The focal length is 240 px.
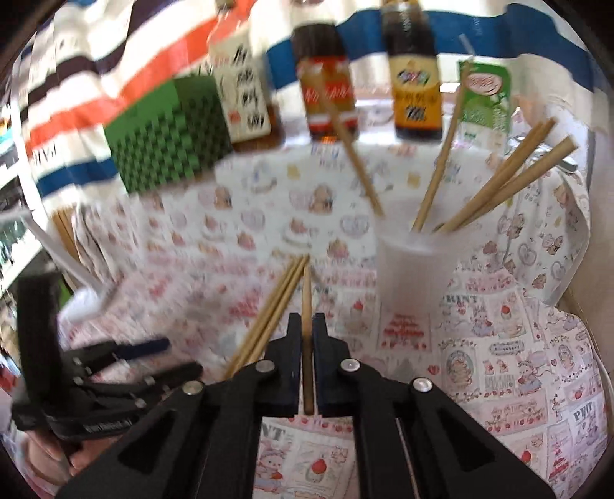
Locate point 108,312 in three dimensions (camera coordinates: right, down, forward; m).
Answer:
(-0.347, 0.094, 0.296)

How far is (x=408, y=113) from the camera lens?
0.636ft

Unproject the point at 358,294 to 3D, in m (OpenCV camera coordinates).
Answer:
(0.059, 0.039, 0.256)

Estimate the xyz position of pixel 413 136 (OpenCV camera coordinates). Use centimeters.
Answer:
(11.6, -13.1, 20.7)

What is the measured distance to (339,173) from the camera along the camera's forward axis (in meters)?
0.24

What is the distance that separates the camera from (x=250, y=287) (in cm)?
29.5

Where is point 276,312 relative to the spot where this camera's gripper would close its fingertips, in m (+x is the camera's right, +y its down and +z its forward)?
(-0.032, 0.021, 0.121)

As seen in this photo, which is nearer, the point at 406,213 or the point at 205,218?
the point at 406,213

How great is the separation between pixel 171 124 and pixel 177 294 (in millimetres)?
233

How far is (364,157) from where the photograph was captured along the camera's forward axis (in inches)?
8.77

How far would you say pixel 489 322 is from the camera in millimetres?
183

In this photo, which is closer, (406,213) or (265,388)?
(265,388)

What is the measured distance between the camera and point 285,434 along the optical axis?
14.6 cm

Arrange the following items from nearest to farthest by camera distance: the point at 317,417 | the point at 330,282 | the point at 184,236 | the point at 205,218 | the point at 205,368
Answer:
the point at 317,417 < the point at 205,368 < the point at 330,282 < the point at 205,218 < the point at 184,236

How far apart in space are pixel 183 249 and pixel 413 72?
41.9 centimetres

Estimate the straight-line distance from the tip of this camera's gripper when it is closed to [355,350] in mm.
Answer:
96

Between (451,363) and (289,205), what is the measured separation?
246 millimetres

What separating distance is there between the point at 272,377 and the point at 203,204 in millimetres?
288

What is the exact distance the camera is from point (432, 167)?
0.20 m

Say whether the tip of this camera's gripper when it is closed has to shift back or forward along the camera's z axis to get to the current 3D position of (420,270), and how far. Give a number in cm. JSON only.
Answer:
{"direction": "forward", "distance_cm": 4.5}

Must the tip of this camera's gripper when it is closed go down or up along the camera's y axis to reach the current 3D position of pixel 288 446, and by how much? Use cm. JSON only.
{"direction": "down", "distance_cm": 10.6}

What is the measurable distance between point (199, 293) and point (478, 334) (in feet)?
1.12

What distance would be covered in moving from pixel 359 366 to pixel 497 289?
0.25 m

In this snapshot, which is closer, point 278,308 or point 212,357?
point 212,357

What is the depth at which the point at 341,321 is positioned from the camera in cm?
23.0

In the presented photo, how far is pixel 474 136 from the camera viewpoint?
194 mm

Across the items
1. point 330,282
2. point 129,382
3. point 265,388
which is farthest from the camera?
point 330,282
